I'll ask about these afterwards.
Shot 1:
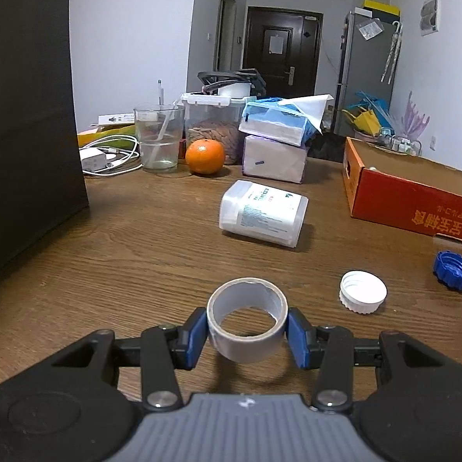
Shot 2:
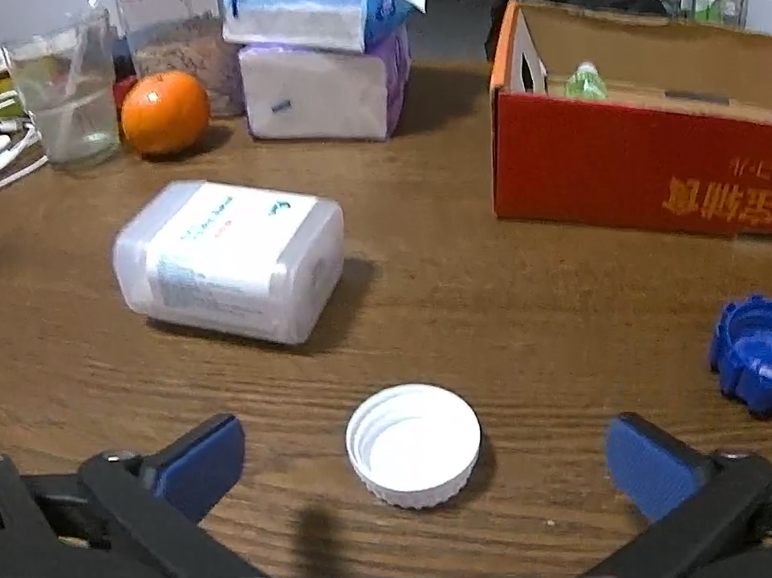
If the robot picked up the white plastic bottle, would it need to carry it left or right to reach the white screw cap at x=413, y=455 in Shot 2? right
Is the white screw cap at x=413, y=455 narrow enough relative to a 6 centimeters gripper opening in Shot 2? Yes.
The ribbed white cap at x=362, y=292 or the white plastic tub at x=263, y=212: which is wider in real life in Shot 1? white plastic tub
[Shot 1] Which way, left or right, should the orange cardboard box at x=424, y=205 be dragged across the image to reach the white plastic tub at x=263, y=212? left
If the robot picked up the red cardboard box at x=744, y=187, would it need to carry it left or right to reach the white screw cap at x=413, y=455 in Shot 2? left
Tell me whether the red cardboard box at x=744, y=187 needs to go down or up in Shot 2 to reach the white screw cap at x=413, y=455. down
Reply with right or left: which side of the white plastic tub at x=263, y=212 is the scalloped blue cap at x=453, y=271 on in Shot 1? right
